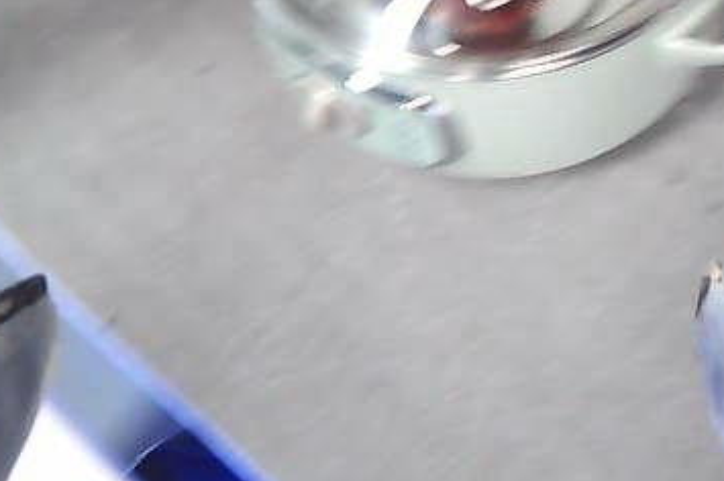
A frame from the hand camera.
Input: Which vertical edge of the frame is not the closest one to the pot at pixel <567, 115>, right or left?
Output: Left.
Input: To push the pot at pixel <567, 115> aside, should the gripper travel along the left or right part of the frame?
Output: Right.
